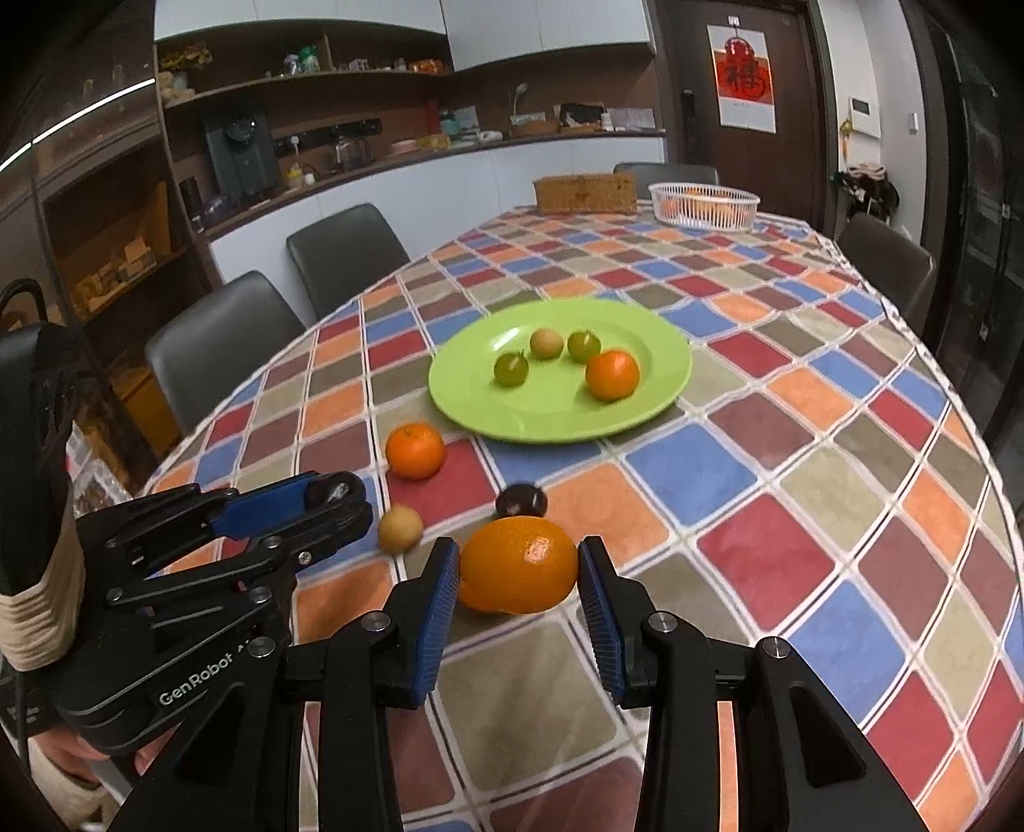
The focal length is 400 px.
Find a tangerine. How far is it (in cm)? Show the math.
Pixel: (613, 374)
Edge pixels: (602, 352), (621, 397)
Size in pixels = sqrt((621 - 602)^2 + (397 - 352)^2) = 49 px
Physical size ≈ 3.5 cm
Distance = focal length * physical size / size in pixels = 400 * 3.5 / 49 = 28.6 cm
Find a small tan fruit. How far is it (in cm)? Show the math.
Pixel: (400, 530)
Edge pixels: (384, 514), (413, 546)
Size in pixels = sqrt((413 - 384)^2 + (546 - 514)^2) = 43 px
Physical size ≈ 2.5 cm
Distance = focal length * physical size / size in pixels = 400 * 2.5 / 43 = 23.3 cm
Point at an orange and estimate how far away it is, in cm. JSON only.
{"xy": [517, 564], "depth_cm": 11.4}
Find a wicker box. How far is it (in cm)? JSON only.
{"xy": [588, 192], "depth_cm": 81.8}
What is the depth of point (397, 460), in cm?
25.0
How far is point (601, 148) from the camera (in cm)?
148.8
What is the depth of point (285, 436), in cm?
33.4
